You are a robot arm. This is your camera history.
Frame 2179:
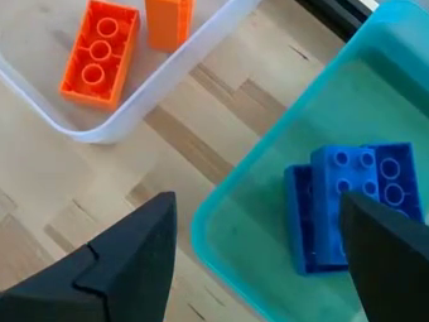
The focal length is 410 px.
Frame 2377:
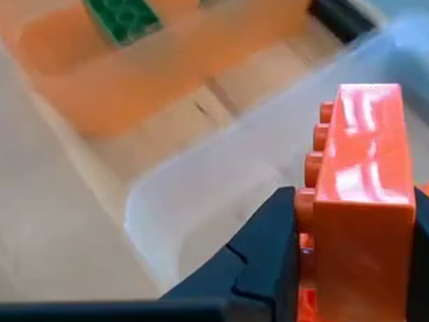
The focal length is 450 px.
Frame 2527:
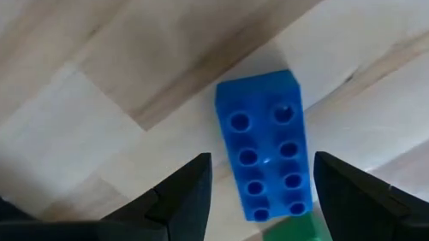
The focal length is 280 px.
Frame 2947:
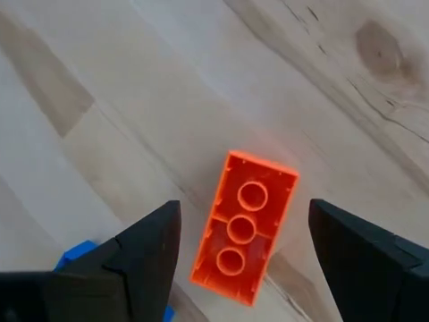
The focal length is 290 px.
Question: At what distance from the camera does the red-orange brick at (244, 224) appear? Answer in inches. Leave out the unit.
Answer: 5.1

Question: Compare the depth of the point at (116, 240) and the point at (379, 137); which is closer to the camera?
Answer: point at (116, 240)

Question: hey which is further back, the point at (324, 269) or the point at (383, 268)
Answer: point at (324, 269)

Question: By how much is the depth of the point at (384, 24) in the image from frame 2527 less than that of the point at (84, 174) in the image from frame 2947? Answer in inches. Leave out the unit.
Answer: 2.6

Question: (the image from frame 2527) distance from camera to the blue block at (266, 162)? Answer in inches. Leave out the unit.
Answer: 4.3

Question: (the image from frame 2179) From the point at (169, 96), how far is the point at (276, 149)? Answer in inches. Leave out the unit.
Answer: 3.1

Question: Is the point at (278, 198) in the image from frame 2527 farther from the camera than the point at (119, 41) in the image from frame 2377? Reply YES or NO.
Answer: NO

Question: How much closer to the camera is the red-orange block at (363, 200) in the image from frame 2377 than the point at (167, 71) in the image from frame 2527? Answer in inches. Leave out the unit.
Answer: 1.4

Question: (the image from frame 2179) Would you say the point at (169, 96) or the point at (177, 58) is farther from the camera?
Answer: point at (169, 96)

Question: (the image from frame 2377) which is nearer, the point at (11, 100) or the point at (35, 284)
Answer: point at (35, 284)

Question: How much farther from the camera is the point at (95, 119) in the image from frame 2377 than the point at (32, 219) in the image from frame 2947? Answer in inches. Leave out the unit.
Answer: 3.3

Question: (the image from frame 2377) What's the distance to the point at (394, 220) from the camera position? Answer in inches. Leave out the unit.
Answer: 3.1

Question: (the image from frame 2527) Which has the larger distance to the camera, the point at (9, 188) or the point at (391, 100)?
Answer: point at (9, 188)

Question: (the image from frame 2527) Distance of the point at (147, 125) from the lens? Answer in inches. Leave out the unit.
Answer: 5.0

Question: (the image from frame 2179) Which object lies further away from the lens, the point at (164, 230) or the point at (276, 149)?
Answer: point at (276, 149)

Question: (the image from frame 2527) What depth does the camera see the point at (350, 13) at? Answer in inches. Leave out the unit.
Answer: 3.9

